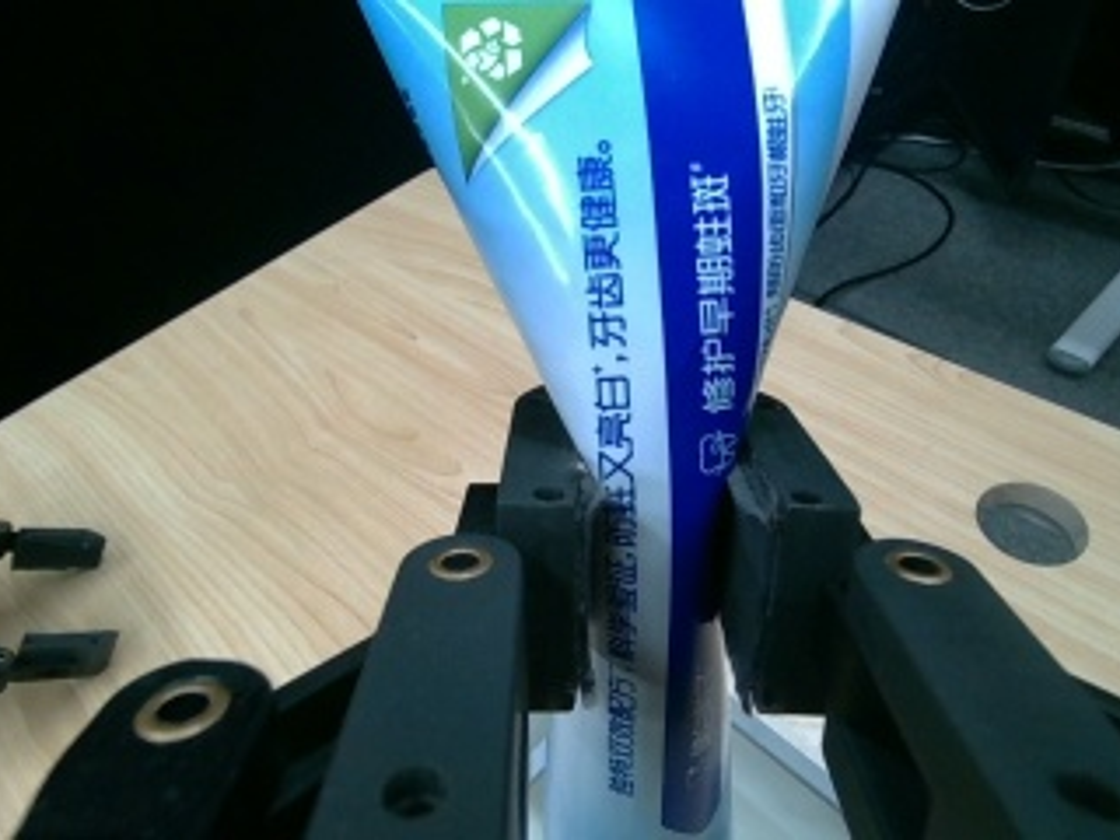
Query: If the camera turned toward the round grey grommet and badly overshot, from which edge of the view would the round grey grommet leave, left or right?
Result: left
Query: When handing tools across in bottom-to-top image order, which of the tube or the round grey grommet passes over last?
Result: the tube
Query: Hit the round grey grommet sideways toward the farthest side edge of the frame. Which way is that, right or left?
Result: left
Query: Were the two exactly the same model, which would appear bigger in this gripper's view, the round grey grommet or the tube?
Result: the tube
